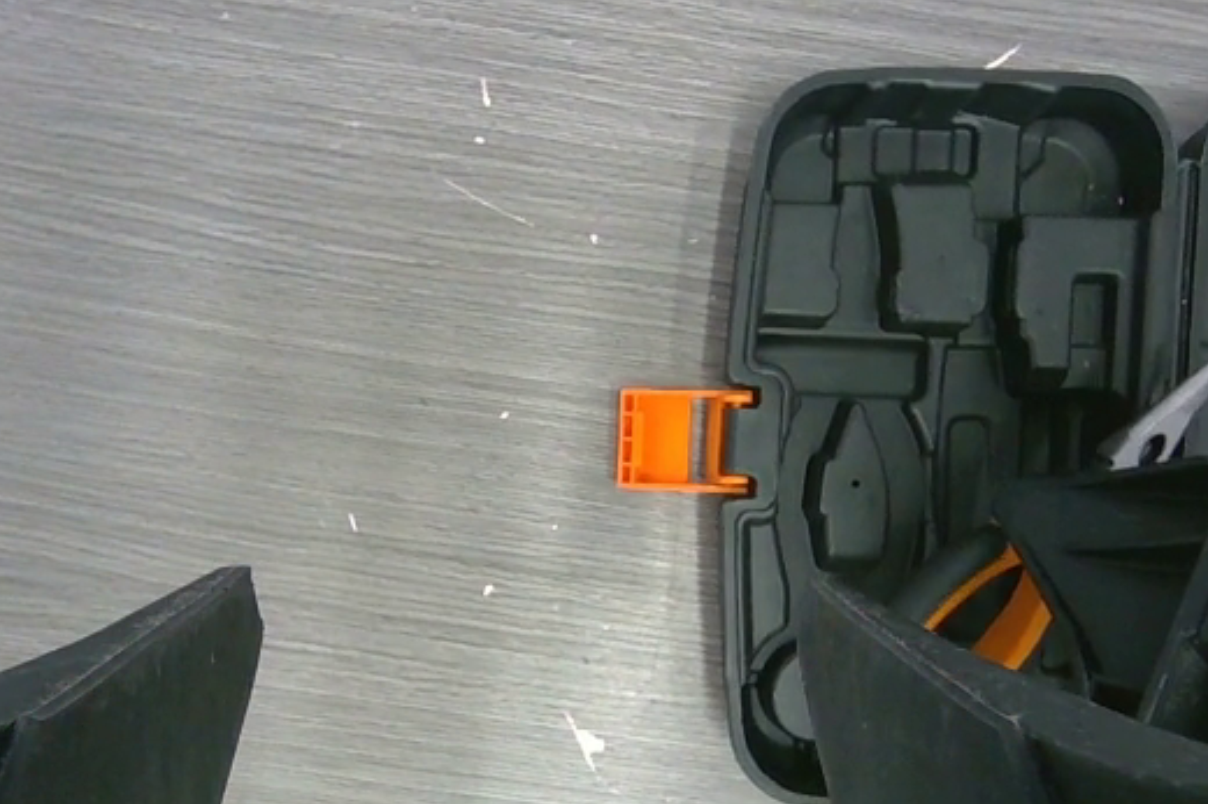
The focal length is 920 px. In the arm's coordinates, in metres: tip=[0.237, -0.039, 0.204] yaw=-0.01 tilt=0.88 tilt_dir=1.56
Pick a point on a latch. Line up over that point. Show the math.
Latch: pixel (679, 438)
Going straight down, the gripper lands at: (526, 534)
Offset right in the image ≈ 0.055 m
Offset up in the image ≈ 0.037 m
Image right, in the arm's axes = (cos(yaw), sin(yaw)) = (cos(-0.01), sin(-0.01)) = (1.000, -0.010)
Image up, in the arm's axes = (-sin(yaw), cos(yaw)) = (0.010, 1.000)
Move = offset right × image right + offset up × image up = 0.055 × (1.000, -0.010) + 0.037 × (0.010, 1.000) = (0.055, 0.036) m
New position = tip + move = (0.237, -0.039) + (0.055, 0.036) = (0.292, -0.003) m
Distance to move = √(0.055² + 0.036²) = 0.066 m
Lined up before moving (within 0.02 m)? 0.066 ≥ 0.02, so no
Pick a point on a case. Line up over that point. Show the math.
Case: pixel (911, 275)
Going straight down, the gripper lands at: (526, 534)
Offset right in the image ≈ 0.130 m
Offset up in the image ≈ 0.092 m
Image right, in the arm's axes = (cos(yaw), sin(yaw)) = (cos(-0.01), sin(-0.01)) = (1.000, -0.010)
Image up, in the arm's axes = (-sin(yaw), cos(yaw)) = (0.010, 1.000)
Move = offset right × image right + offset up × image up = 0.130 × (1.000, -0.010) + 0.092 × (0.010, 1.000) = (0.131, 0.091) m
New position = tip + move = (0.237, -0.039) + (0.131, 0.091) = (0.368, 0.052) m
Distance to move = √(0.131² + 0.091²) = 0.160 m
Lined up before moving (within 0.02 m)? 0.160 ≥ 0.02, so no
